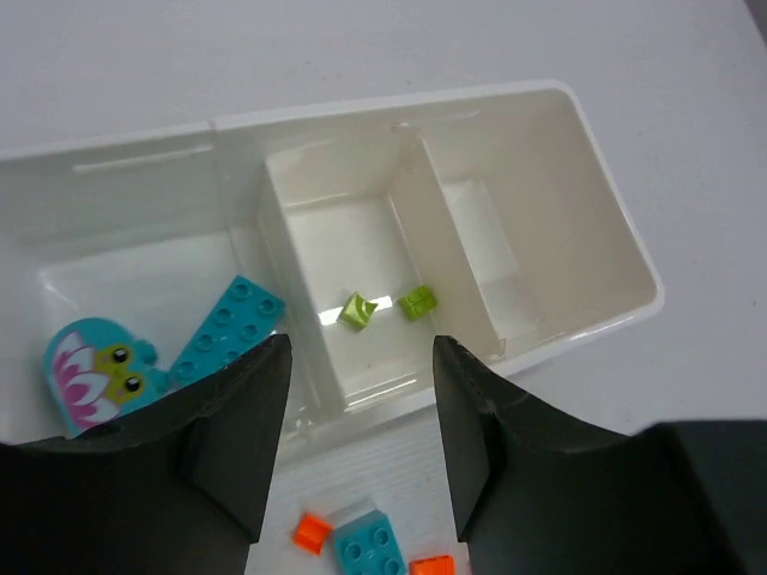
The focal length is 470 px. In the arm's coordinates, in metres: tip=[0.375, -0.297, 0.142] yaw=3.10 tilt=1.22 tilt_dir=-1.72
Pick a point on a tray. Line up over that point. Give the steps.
Tray: pixel (527, 205)
Going straight down, the gripper lands at: (329, 378)
Offset right in the image ≈ 0.133 m
Offset up in the image ≈ 0.121 m
Image right, in the arm's axes = (cos(yaw), sin(yaw)) = (cos(3.10), sin(3.10)) = (-0.999, 0.042)
Image up, in the arm's axes = (-sin(yaw), cos(yaw)) = (-0.042, -0.999)
Move = offset right × image right + offset up × image up = 0.133 × (-0.999, 0.042) + 0.121 × (-0.042, -0.999) = (-0.138, -0.115) m
Goal = tip + move = (0.375, -0.297) + (-0.138, -0.115) = (0.237, -0.412) m
Distance to move = √((-0.138)² + (-0.115)²) = 0.180 m
Lined up already (within 0.02 m)? 0.180 ≥ 0.02, so no
